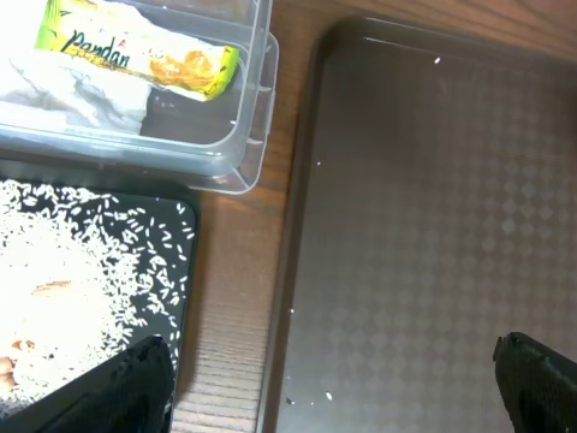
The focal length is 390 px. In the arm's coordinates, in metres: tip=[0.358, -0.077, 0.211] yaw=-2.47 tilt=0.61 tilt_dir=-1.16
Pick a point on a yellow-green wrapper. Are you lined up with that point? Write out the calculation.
Yellow-green wrapper: at (96, 30)
Where the gripper would land, going straight down: (280, 296)
Error right in the image ≈ -0.142 m
Error up in the image ≈ 0.194 m
Image right, in the arm's axes = (cos(yaw), sin(yaw)) = (cos(-2.47), sin(-2.47)) = (-0.783, -0.622)
Image up, in the arm's axes = (-sin(yaw), cos(yaw)) = (0.622, -0.783)
Move = error right · image right + error up · image up = -0.142 · (-0.783, -0.622) + 0.194 · (0.622, -0.783) = (0.232, -0.064) m
New position = tip + move = (0.358, -0.077) + (0.232, -0.064) = (0.590, -0.141) m
Length of the move = √(0.232² + (-0.064)²) = 0.241 m
Lined up (within 0.02 m)? 0.241 ≥ 0.02, so no
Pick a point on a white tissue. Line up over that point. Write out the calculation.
White tissue: at (43, 85)
Where the gripper would land, going straight down: (280, 296)
Error right in the image ≈ -0.170 m
Error up in the image ≈ 0.145 m
Image right, in the arm's axes = (cos(yaw), sin(yaw)) = (cos(-2.47), sin(-2.47)) = (-0.783, -0.622)
Image up, in the arm's axes = (-sin(yaw), cos(yaw)) = (0.622, -0.783)
Move = error right · image right + error up · image up = -0.170 · (-0.783, -0.622) + 0.145 · (0.622, -0.783) = (0.223, -0.008) m
New position = tip + move = (0.358, -0.077) + (0.223, -0.008) = (0.581, -0.085) m
Length of the move = √(0.223² + (-0.008)²) = 0.223 m
Already lined up (within 0.02 m)? 0.223 ≥ 0.02, so no
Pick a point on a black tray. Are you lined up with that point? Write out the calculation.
Black tray: at (436, 259)
Where the gripper would land, going straight down: (280, 296)
Error right in the image ≈ 0.130 m
Error up in the image ≈ 0.031 m
Image right, in the arm's axes = (cos(yaw), sin(yaw)) = (cos(-2.47), sin(-2.47)) = (-0.783, -0.622)
Image up, in the arm's axes = (-sin(yaw), cos(yaw)) = (0.622, -0.783)
Move = error right · image right + error up · image up = 0.130 · (-0.783, -0.622) + 0.031 · (0.622, -0.783) = (-0.083, -0.105) m
New position = tip + move = (0.358, -0.077) + (-0.083, -0.105) = (0.275, -0.182) m
Length of the move = √((-0.083)² + (-0.105)²) = 0.134 m
Lined up (within 0.02 m)? 0.134 ≥ 0.02, so no
